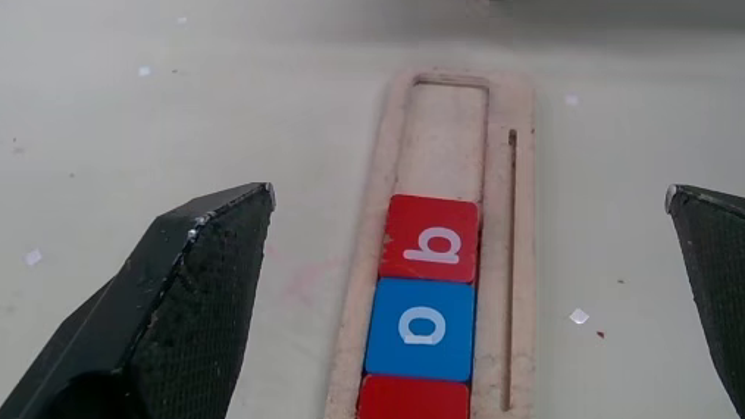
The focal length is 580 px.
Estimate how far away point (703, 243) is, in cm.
9.1
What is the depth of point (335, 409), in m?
0.159
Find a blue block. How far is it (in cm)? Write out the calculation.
Location: (423, 319)
Edge pixels: (370, 324), (472, 333)
Size in pixels = sqrt((472 - 370)**2 + (333 - 324)**2) = 102 px
True size ~ 3.1 cm
Depth = focal length * true size / size in pixels = 580 * 3.1 / 102 = 17.6 cm
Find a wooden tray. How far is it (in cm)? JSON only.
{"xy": [456, 130], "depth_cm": 22.2}
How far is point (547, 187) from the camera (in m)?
0.208
